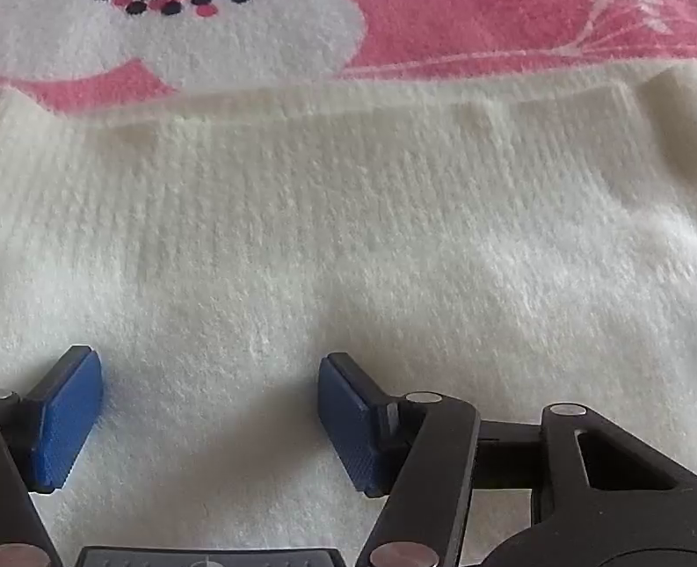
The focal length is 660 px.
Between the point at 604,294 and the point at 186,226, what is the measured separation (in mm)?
124

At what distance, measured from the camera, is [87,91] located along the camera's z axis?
0.238 meters

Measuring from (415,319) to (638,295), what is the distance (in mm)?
71

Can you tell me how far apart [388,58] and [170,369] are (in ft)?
0.576

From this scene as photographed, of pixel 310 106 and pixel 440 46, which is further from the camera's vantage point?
pixel 440 46

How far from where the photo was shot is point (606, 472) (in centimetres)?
9.0

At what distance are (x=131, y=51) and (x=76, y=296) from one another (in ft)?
0.461

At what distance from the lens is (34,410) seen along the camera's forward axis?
0.096 metres

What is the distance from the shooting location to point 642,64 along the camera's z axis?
9.84 inches

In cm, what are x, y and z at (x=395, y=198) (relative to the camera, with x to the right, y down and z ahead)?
(1.5, -2.6, 20.1)

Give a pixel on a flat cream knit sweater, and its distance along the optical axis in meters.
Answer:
[296, 253], 0.185 meters

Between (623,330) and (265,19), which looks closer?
(623,330)

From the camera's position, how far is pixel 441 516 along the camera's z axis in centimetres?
7.5

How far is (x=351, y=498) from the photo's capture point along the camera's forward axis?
0.146 metres

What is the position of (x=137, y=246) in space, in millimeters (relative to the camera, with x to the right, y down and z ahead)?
(-60, -10, 181)

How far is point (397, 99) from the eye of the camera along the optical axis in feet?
0.746

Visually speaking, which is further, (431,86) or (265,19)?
(265,19)

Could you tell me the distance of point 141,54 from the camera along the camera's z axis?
25.5cm
